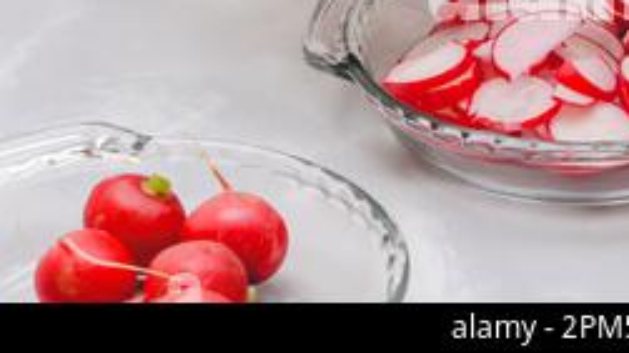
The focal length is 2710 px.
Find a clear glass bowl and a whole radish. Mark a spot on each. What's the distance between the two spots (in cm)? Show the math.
Clear glass bowl: at (572, 171), depth ≈ 85.0 cm
Whole radish: at (241, 229), depth ≈ 79.5 cm
Offset in the image plane ≈ 9.8 cm
Depth offset = 85.0 - 79.5 = 5.5 cm
Straight-line distance = √(offset in the image plane² + depth offset²) = √(9.8² + 5.5²) = 11.2 cm
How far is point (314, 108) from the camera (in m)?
0.91
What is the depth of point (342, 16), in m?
0.92
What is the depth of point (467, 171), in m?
0.86
